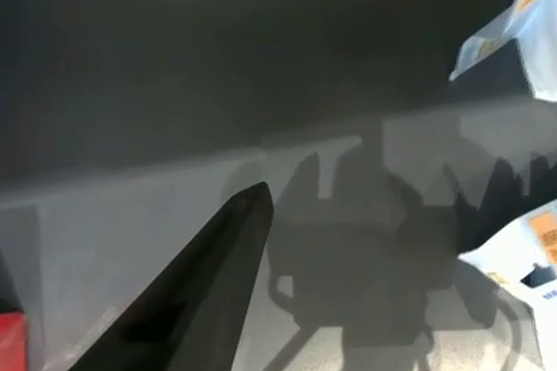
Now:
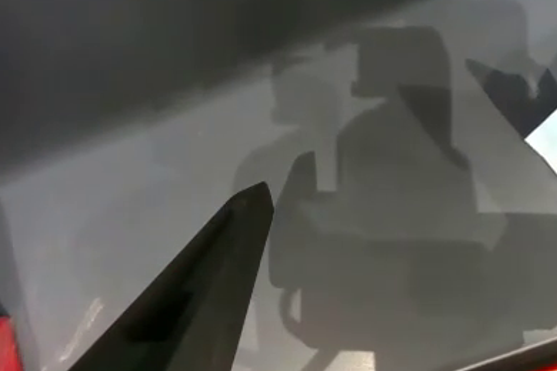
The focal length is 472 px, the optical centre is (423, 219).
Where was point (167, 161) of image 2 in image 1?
[197, 202]
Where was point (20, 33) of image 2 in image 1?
[86, 71]
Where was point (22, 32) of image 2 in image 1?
[88, 70]
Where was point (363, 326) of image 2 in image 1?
[340, 364]
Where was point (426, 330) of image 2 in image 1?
out of view
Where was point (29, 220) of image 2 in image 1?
[59, 230]
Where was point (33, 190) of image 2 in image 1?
[69, 205]
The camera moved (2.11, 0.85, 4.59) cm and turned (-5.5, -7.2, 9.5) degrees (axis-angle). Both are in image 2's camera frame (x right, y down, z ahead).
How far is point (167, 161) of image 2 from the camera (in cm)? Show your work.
Same point in image 1: (197, 202)
Lens distortion: small
Corrected for the turn = (197, 202) rotated by (5.5, 7.2, -9.5) degrees = (262, 190)
Parallax in x = 262 - 167 = 95 px
Pixels from centre = 262 - 423 = -161 px
Depth = (focal length * move right - pixels from centre * move ahead) / parallax = (472 * 2.11 - (-161) * 4.59) / 95 = (995.92 - (-738.99)) / 95 = 1734.91 / 95 = 18.3 cm
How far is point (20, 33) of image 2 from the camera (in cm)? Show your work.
Same point in image 1: (86, 71)
Lens distortion: small
Corrected for the turn = (86, 71) rotated by (5.5, 7.2, -9.5) degrees = (139, 85)
Parallax in x = 139 - 20 = 119 px
Pixels from centre = 139 - 423 = -284 px
Depth = (focal length * move right - pixels from centre * move ahead) / parallax = (472 * 2.11 - (-284) * 4.59) / 119 = (995.92 - (-1303.56)) / 119 = 2299.48 / 119 = 19.3 cm
